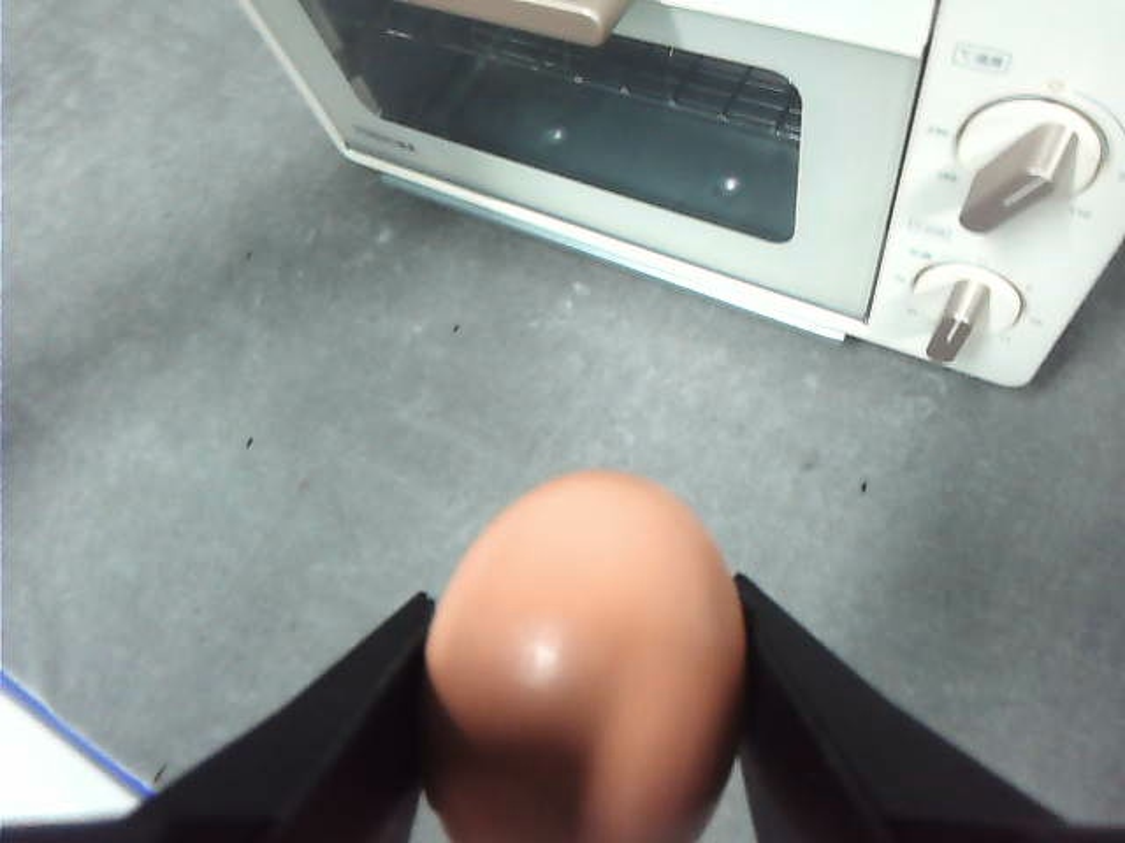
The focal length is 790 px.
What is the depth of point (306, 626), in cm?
36.5
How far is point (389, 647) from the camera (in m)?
0.099
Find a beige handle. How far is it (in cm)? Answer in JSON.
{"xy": [591, 27], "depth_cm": 21.9}
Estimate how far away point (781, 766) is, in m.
0.089
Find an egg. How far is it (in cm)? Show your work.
Position in the image: (587, 640)
Endpoints: (426, 656), (744, 656)
Size in the image = 744 − 426 = 318 px
Physical size ≈ 3.9 cm
Depth = focal length × physical size / size in the image = 790 × 3.9 / 318 = 9.7 cm
